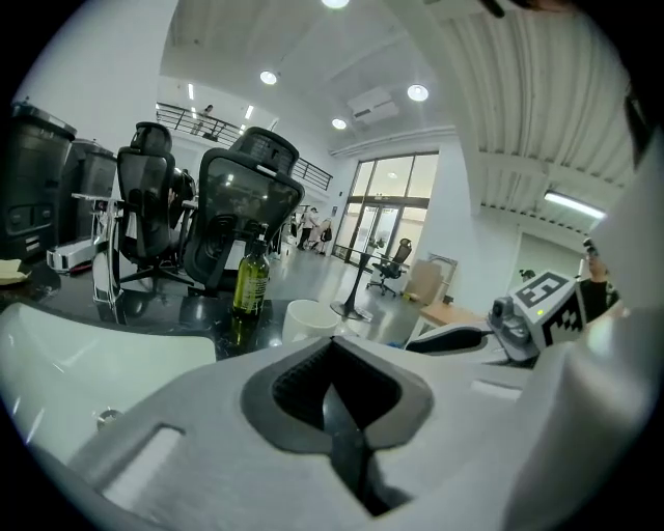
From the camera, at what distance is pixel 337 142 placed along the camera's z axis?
572.3 cm

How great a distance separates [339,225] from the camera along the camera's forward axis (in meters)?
6.176

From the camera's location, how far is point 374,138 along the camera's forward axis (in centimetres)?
459.4

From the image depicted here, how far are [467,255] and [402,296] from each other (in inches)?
73.21

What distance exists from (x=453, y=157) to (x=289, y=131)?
5453mm

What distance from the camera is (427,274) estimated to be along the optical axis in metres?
3.522

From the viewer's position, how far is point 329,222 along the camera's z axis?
5725mm

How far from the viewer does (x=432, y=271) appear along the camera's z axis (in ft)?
11.391

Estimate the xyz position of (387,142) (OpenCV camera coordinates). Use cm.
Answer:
(190.0, -415.6, 440.1)

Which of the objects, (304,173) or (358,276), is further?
(304,173)

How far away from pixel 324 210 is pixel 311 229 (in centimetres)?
154.6

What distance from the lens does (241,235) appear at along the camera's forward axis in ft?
2.310

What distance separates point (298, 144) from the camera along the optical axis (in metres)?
5.015

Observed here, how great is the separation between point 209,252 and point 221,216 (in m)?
0.199

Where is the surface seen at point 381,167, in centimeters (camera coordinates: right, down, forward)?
(185.5, -363.1, 520.1)

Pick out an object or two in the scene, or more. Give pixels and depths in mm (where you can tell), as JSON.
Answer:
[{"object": "mug", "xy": [307, 318], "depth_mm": 248}, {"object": "green glass bottle", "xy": [248, 280]}]

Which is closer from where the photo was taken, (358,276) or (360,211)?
(358,276)

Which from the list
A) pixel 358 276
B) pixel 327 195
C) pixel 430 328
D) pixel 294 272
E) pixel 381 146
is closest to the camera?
pixel 430 328
